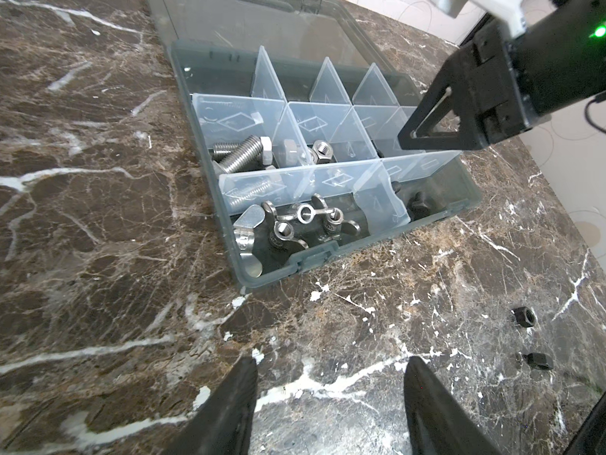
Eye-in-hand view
Distance from the jaw tips to the dark hex nut at (x=525, y=318) along the approach axis?
172 millimeters
My fingers vs the dark hex nut at (x=525, y=318): how far apart, left to right?
right: 245 millimeters
